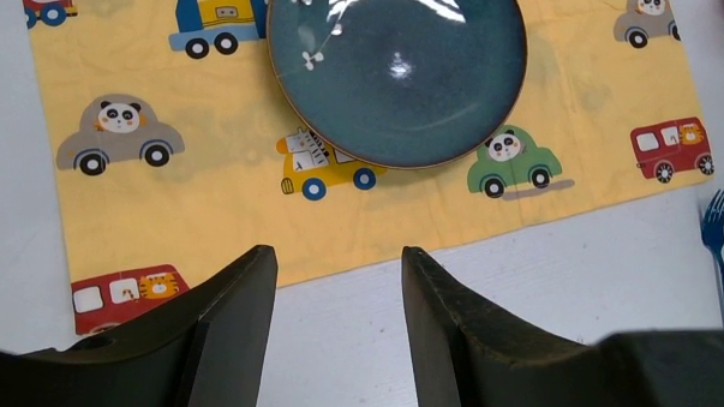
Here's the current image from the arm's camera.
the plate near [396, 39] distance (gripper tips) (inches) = 11.5
